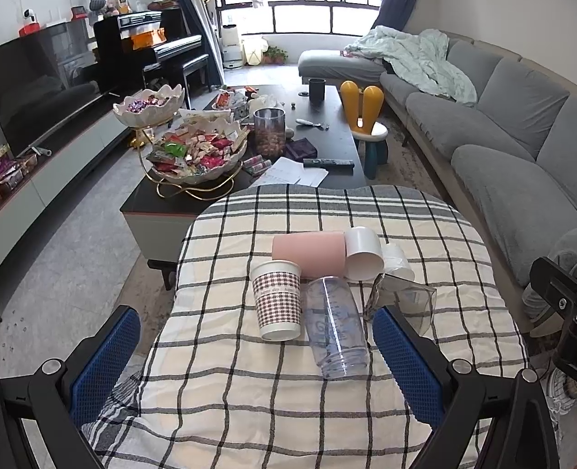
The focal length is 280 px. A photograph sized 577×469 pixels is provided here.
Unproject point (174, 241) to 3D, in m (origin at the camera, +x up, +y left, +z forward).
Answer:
(-0.022, 0.330, 0.767)

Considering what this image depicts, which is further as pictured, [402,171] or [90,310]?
[402,171]

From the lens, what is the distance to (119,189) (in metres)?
1.51

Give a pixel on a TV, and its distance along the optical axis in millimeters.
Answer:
(45, 87), 1165 millimeters

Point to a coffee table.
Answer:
[333, 137]

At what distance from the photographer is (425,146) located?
1.45 meters

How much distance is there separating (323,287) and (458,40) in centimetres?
280.2

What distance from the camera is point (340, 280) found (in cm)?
36.6

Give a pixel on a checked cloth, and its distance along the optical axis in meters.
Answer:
[305, 412], 0.295 meters

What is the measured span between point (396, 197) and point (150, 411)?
0.60 m

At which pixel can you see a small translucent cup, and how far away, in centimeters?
(397, 261), 41.0 centimeters

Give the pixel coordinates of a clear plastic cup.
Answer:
[336, 327]

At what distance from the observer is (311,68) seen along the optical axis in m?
2.21

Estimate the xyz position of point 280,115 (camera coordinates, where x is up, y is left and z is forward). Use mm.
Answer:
(378, 20, 839)

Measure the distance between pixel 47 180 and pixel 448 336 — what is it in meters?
1.75

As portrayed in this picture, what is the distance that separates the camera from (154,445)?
9.55 inches

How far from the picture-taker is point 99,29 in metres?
1.45

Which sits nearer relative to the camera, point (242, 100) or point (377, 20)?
point (242, 100)

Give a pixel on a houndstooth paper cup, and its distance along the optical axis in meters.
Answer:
(277,300), 0.347 meters

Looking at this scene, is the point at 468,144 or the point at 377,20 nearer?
the point at 468,144

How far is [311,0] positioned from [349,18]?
69.5 cm

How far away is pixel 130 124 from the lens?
568mm

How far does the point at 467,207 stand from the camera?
1.01 metres
